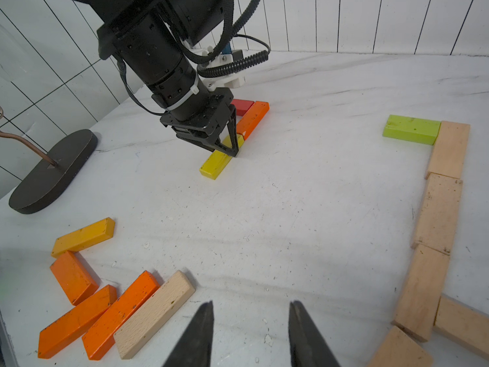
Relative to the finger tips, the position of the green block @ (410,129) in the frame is higher.
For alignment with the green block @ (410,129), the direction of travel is right.
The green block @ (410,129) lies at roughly 0.295 meters from the camera.
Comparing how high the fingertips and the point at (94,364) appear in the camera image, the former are higher.
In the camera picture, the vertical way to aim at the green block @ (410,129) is up.
